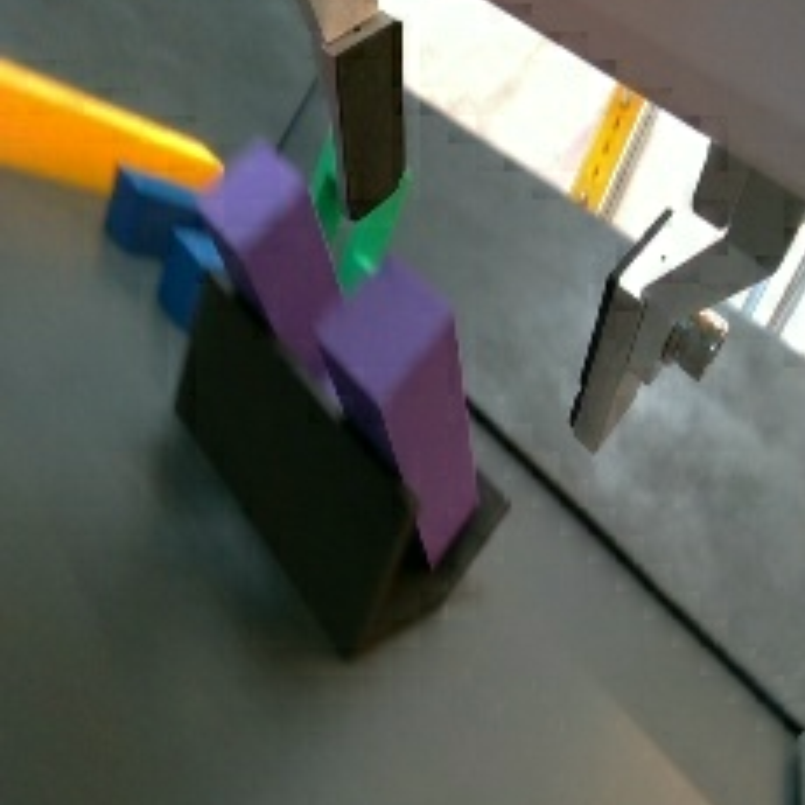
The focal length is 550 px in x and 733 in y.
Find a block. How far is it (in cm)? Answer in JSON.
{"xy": [390, 351], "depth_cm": 15.2}
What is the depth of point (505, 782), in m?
0.176
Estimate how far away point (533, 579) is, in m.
0.285
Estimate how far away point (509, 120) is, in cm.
61.5
